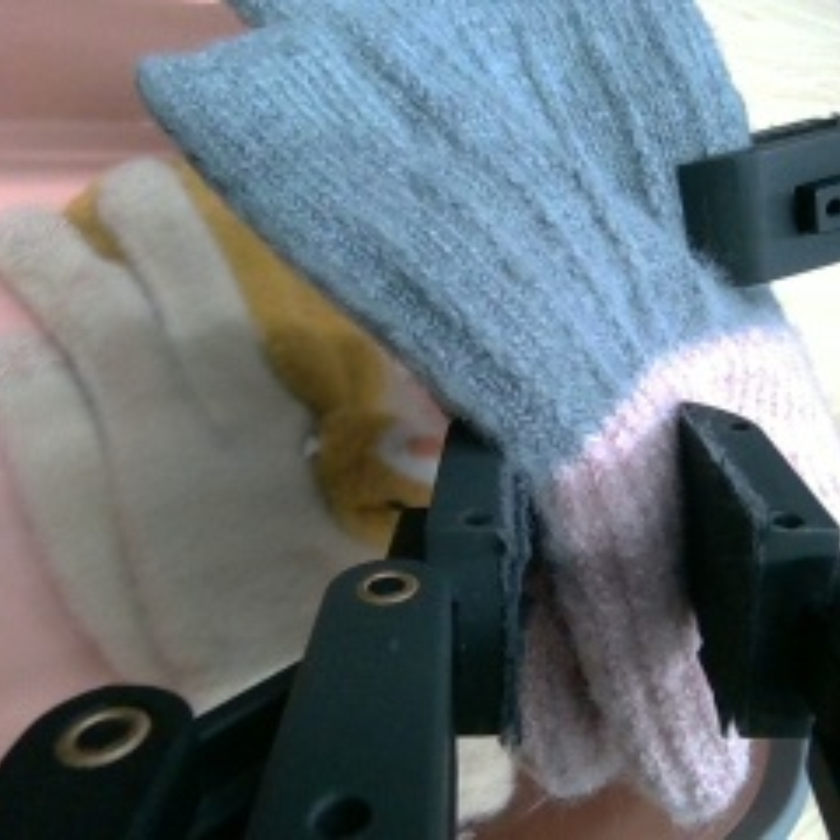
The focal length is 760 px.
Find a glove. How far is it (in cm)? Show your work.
Pixel: (169, 463)
Opposite edges: (25, 500), (270, 378)
Size in pixels = sqrt((270 - 25)^2 + (500 - 378)^2) = 274 px
Physical size ≈ 6.7 cm
Depth = focal length * physical size / size in pixels = 760 * 6.7 / 274 = 18.6 cm
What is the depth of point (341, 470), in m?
0.19
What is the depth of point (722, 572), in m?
0.08
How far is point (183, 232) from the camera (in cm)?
20.9
